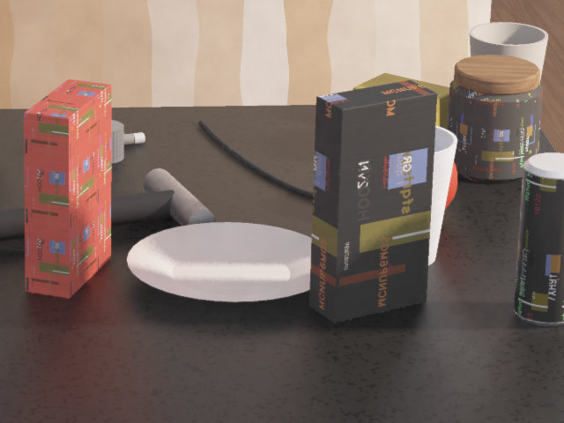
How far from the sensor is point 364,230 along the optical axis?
81.13 inches

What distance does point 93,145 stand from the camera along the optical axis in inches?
83.19

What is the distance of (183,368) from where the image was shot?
1986mm

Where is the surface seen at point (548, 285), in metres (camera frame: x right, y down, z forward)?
(0.215, 0.060, 2.066)

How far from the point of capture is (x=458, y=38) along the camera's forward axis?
9.291 feet

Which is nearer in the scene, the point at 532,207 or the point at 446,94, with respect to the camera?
the point at 532,207

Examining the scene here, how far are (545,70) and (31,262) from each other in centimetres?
295.7

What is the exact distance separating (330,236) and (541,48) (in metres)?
0.481

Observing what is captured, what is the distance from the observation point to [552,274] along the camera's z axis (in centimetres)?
206.2

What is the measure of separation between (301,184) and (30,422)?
55.5 cm

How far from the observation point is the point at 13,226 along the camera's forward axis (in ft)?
7.260

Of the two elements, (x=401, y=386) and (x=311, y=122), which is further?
(x=311, y=122)

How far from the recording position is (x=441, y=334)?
81.16 inches

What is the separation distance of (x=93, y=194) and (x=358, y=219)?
23.1cm

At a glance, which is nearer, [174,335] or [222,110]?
[174,335]

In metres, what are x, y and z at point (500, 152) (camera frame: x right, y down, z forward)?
(0.202, -0.054, 2.374)

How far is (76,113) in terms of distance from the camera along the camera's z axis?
206.5 centimetres

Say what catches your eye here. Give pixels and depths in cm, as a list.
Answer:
- jar (494, 116): 236.1 cm
- plate (225, 262): 218.1 cm
